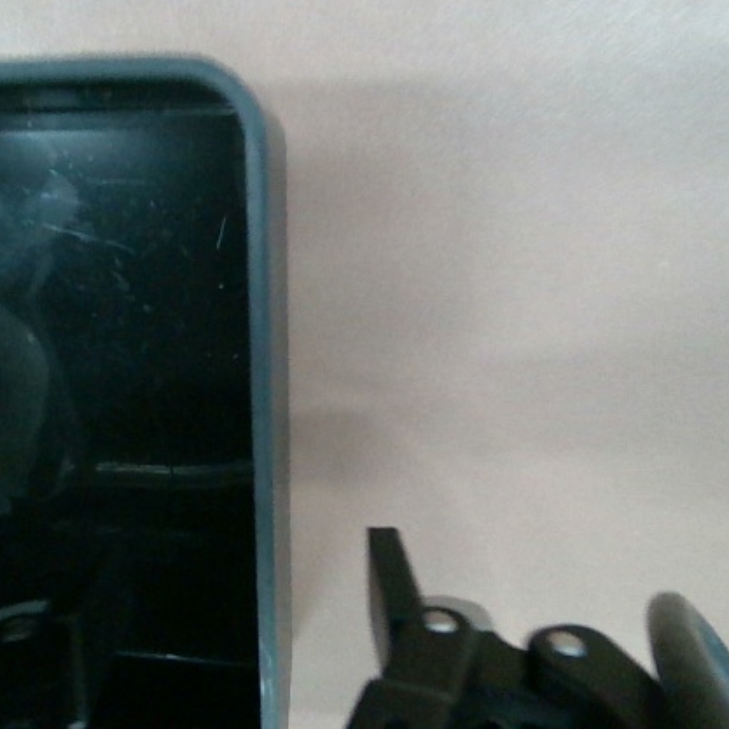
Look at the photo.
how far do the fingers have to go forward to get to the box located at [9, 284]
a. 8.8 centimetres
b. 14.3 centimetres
a
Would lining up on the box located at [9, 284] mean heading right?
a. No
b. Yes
a
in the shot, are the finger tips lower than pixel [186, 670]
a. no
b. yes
a
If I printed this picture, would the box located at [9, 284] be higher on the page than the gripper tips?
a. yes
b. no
a
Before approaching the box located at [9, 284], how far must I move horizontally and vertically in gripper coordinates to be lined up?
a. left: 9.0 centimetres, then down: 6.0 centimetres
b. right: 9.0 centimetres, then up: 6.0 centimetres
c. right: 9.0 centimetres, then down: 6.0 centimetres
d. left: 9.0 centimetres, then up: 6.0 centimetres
d
